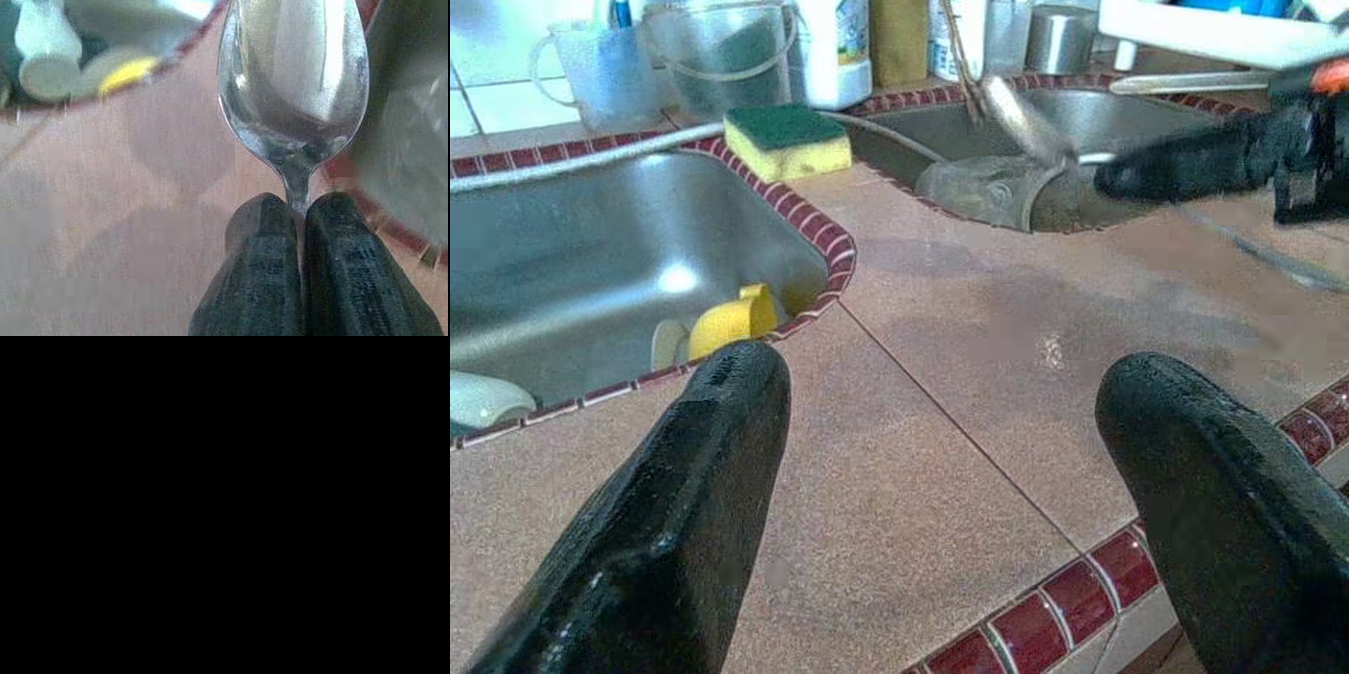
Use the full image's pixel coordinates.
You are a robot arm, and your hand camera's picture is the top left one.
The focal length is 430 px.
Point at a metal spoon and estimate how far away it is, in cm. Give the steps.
Location: (292, 51)
Edges: (218, 77), (368, 77)
Span in the image = 368 - 218 = 150 px
Actual span ~ 4.1 cm
Distance from the camera = focal length * actual span / span in the image = 430 * 4.1 / 150 = 11.8 cm
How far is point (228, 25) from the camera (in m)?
0.115
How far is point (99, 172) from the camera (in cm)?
17.1
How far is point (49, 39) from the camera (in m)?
0.410
